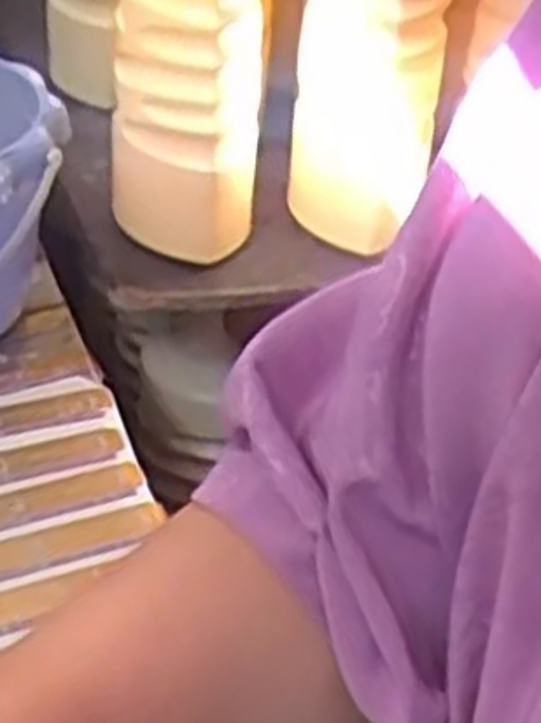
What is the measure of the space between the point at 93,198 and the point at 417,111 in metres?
0.235

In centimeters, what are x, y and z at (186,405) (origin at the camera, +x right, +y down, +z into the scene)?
(-5.4, 2.8, 77.3)

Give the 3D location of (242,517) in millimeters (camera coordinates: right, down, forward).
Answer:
(-8, 46, 353)

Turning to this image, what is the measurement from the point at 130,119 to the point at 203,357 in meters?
0.186

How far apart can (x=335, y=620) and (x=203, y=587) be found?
0.126 ft

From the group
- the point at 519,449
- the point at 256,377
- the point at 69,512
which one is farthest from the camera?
the point at 69,512

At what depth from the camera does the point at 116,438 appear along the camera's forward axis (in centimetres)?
58.2

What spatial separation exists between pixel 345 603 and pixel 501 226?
0.111m

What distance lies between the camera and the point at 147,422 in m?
0.793

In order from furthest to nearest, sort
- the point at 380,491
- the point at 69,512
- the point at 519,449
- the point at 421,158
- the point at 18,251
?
the point at 421,158, the point at 18,251, the point at 69,512, the point at 380,491, the point at 519,449

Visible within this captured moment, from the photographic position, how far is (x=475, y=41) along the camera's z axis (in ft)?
2.253

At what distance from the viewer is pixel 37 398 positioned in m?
0.611

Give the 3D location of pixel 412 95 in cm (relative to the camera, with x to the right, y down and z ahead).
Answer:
(7.4, -13.8, 64.6)

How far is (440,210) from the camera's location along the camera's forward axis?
31.1 centimetres

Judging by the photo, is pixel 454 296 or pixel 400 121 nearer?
pixel 454 296

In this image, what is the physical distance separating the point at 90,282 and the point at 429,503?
0.632 meters

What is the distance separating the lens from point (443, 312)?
0.304 metres

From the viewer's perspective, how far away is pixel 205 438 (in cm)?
76.3

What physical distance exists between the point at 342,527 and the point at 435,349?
5.5cm

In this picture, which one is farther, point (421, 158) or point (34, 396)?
point (421, 158)

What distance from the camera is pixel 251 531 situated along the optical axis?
34.9 cm

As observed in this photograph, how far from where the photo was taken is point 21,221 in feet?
1.902

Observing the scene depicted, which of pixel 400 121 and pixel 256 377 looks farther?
pixel 400 121
